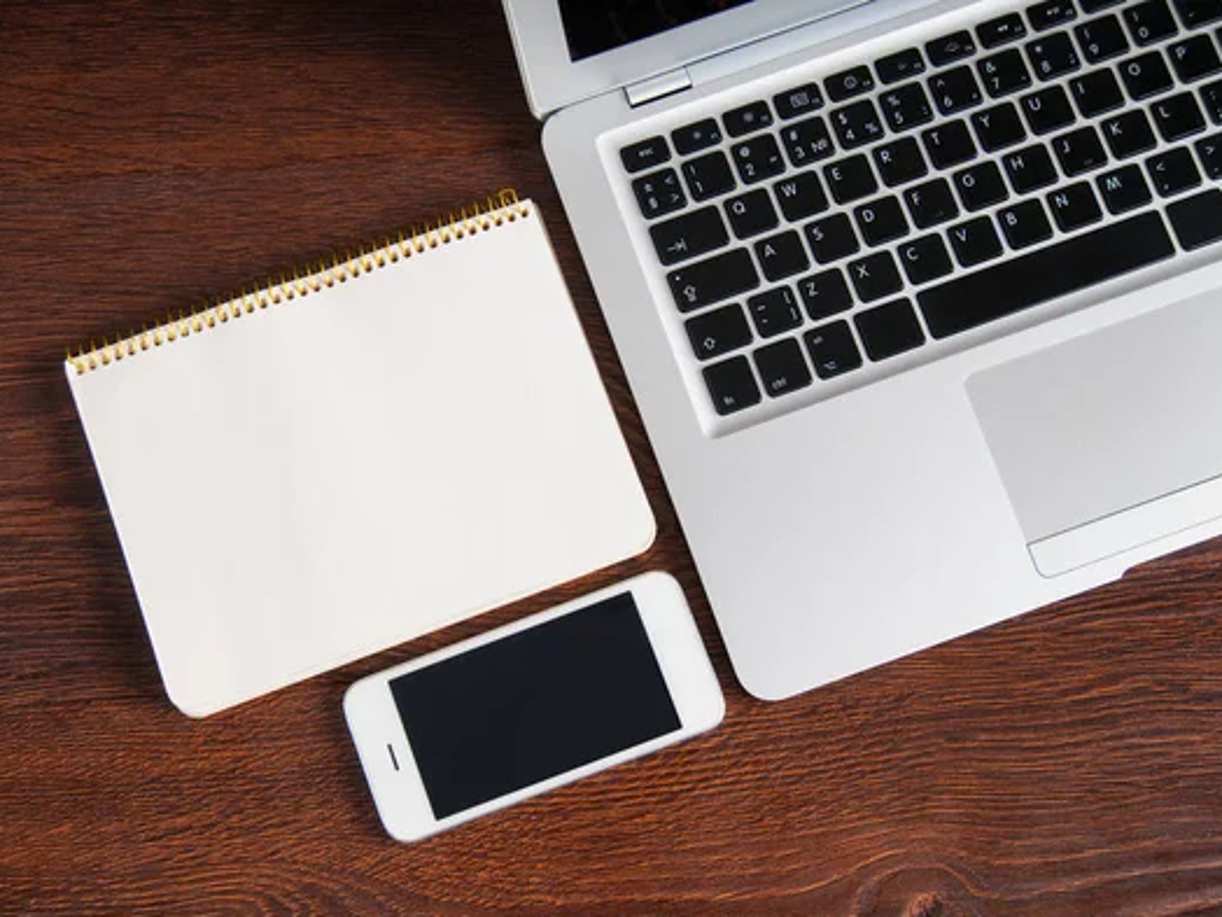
the spiral notepad located at (x=355, y=456) span across ... 17.6 centimeters
the white smartphone located at (x=530, y=705) measured width ... 5.7 centimeters
the space bar key located at (x=1045, y=274) size along longest axis ... 8.8 centimeters
the notepad spiral binding located at (x=308, y=278) long side ... 16.9 centimeters
the white smartphone located at (x=530, y=705) longest dimension ... 12.5 centimeters
distance from camera to the notepad spiral binding located at (x=308, y=278) ... 66.2 centimeters
